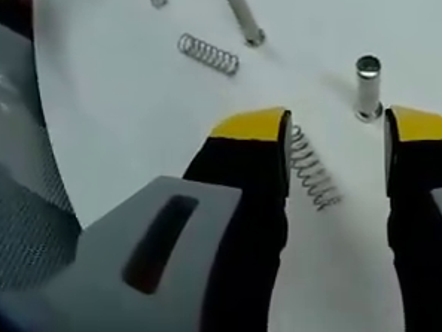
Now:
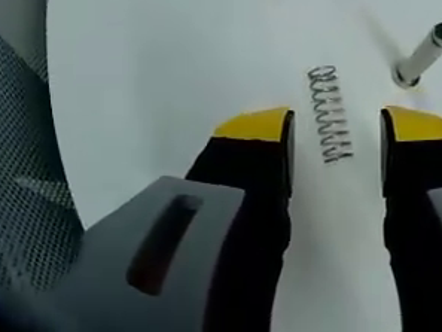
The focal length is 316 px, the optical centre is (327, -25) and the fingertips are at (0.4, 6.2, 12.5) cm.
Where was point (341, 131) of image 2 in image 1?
[322, 180]
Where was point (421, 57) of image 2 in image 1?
[367, 92]
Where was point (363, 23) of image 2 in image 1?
[318, 78]
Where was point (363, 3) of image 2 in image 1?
[312, 61]
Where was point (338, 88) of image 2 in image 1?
[308, 144]
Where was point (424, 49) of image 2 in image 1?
[363, 85]
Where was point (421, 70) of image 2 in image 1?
[377, 101]
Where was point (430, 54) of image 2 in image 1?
[370, 87]
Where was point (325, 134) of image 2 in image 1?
[309, 186]
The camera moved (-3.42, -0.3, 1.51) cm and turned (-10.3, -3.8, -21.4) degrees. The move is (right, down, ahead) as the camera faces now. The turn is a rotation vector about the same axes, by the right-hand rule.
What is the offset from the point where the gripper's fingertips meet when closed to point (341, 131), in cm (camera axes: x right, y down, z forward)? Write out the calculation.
Same point in image 1: (322, 180)
Lens distortion: too large to triangulate
Depth ≈ 14.9 cm
Right of the camera ≈ 0.7 cm
Down from the camera ≈ 8.1 cm
Offset = (right, down, depth) - fingertips = (0.7, 8.1, 14.9) - (0.4, 6.2, 12.5) = (0.3, 1.9, 2.4) cm
Between the fingers? no
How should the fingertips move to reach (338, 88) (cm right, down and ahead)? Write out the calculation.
Same point in image 1: (308, 144)
Lens distortion: too large to triangulate
Depth ≈ 16.4 cm
Right of the camera ≈ 0.6 cm
Down from the camera ≈ 6.2 cm
Offset = (right, down, depth) - fingertips = (0.6, 6.2, 16.4) - (0.4, 6.2, 12.5) = (0.2, 0.0, 3.9) cm
Between the fingers? no
